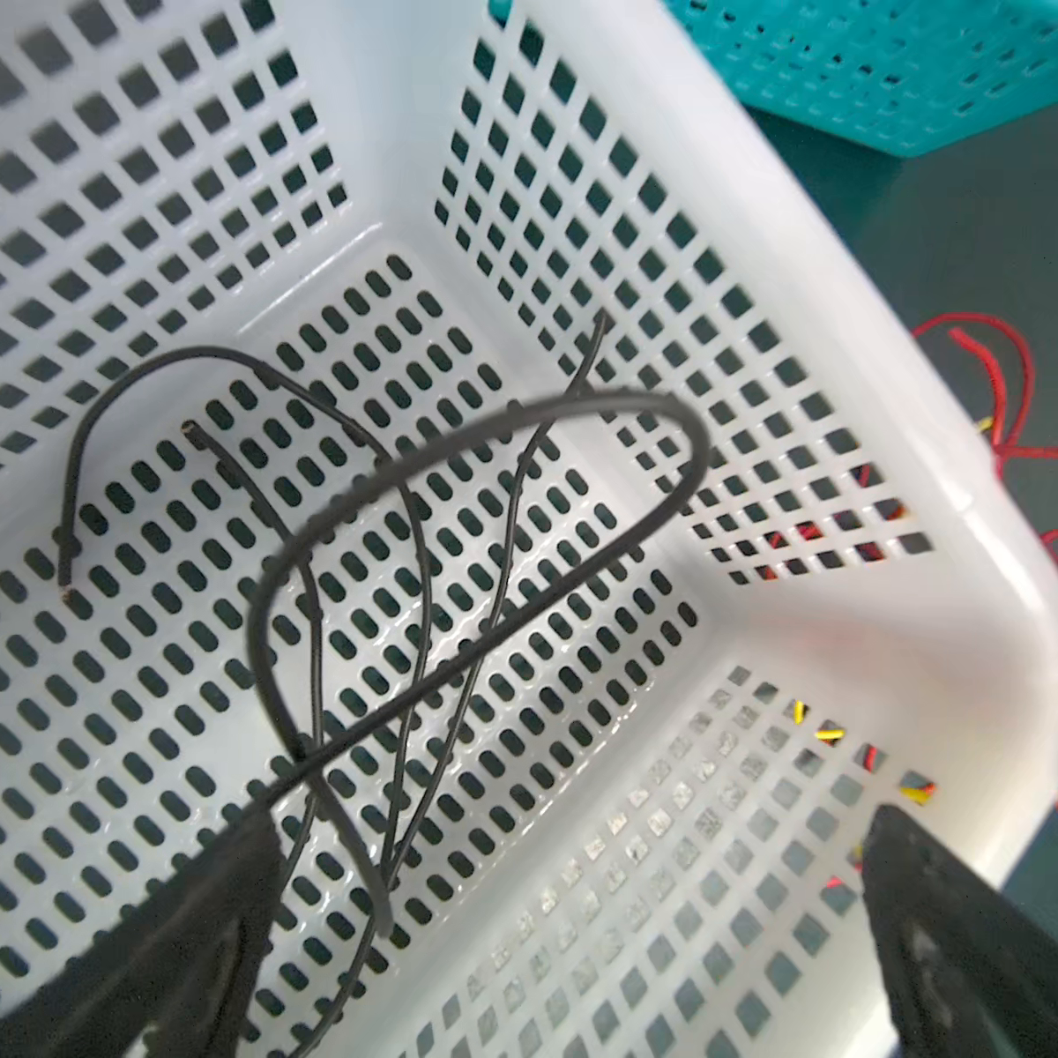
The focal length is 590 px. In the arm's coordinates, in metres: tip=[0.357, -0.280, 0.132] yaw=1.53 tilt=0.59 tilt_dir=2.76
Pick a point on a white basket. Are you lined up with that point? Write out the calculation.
White basket: at (36, 192)
Where the gripper would land: (499, 692)
Gap right in the image ≈ -0.108 m
Gap up in the image ≈ 0.119 m
Image right, in the arm's axes = (cos(yaw), sin(yaw)) = (cos(1.53), sin(1.53)) = (0.041, 0.999)
Image up, in the arm's axes = (-sin(yaw), cos(yaw)) = (-0.999, 0.041)
Move = gap right · image right + gap up · image up = -0.108 · (0.041, 0.999) + 0.119 · (-0.999, 0.041) = (-0.123, -0.103) m
Target = tip + move = (0.357, -0.280) + (-0.123, -0.103) = (0.234, -0.383) m
Distance to move = √((-0.123)² + (-0.103)²) = 0.160 m
Lined up (within 0.02 m)? 0.160 ≥ 0.02, so no
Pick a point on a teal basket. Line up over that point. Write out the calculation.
Teal basket: at (900, 75)
Where the gripper would land: (499, 692)
Gap right in the image ≈ 0.134 m
Gap up in the image ≈ 0.200 m
Image right, in the arm's axes = (cos(yaw), sin(yaw)) = (cos(1.53), sin(1.53)) = (0.041, 0.999)
Image up, in the arm's axes = (-sin(yaw), cos(yaw)) = (-0.999, 0.041)
Move = gap right · image right + gap up · image up = 0.134 · (0.041, 0.999) + 0.200 · (-0.999, 0.041) = (-0.194, 0.142) m
Target = tip + move = (0.357, -0.280) + (-0.194, 0.142) = (0.163, -0.138) m
Distance to move = √((-0.194)² + 0.142²) = 0.240 m
Already lined up (within 0.02 m)? 0.240 ≥ 0.02, so no
